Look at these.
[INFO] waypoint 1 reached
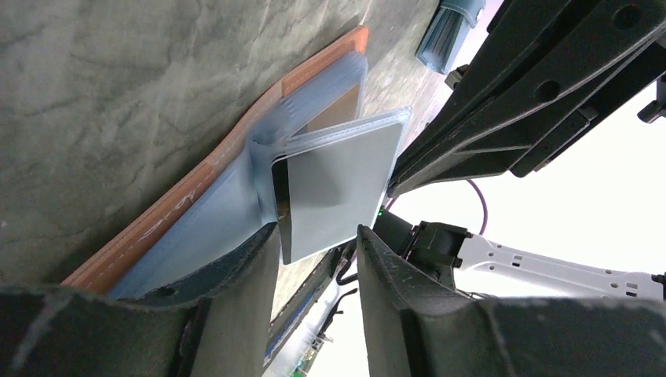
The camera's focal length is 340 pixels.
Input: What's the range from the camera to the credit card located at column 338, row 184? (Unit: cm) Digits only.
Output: 14.6
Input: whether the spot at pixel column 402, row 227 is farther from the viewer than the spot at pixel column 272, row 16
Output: Yes.
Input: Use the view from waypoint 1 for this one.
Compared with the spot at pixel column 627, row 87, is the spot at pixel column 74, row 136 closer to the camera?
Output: Yes.
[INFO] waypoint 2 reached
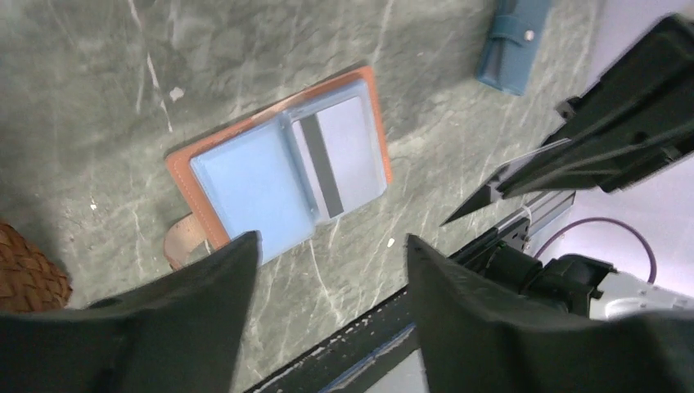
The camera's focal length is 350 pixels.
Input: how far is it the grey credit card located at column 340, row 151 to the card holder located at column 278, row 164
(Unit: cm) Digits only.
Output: 4.7
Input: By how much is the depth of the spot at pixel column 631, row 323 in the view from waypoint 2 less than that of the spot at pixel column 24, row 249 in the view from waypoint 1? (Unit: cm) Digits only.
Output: 3.5
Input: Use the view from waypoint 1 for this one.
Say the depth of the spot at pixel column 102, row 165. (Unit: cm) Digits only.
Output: 7.8
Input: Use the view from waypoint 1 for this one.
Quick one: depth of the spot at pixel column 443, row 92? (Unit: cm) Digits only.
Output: 59.8
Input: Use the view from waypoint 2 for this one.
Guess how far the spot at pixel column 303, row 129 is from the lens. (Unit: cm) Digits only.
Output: 24.1
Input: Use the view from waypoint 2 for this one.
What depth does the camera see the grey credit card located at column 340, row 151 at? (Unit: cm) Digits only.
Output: 26.2
